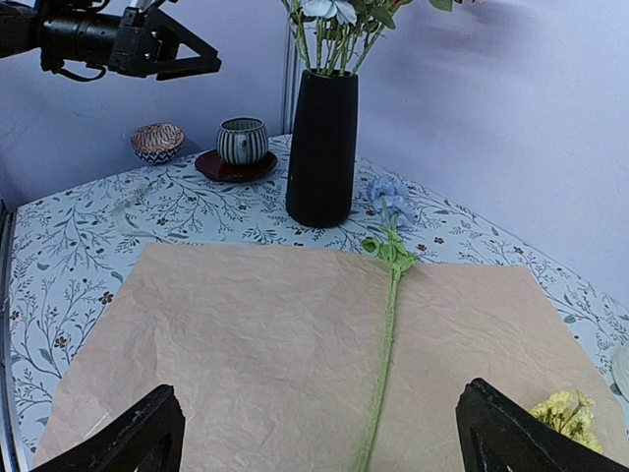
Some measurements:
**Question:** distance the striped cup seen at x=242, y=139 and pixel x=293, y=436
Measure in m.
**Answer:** approx. 0.481 meters

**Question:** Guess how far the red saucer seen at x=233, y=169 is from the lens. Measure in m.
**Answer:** approx. 0.596 meters

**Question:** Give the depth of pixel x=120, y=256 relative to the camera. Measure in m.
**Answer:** approx. 0.388 meters

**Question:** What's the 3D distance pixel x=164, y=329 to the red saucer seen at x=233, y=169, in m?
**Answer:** approx. 0.364 meters

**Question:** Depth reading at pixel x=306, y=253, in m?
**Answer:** approx. 0.418 meters

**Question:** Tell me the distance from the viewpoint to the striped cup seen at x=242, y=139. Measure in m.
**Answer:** approx. 0.566 meters

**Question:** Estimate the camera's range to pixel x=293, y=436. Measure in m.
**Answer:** approx. 0.229 meters

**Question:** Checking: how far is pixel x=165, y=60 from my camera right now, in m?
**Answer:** approx. 0.266 meters

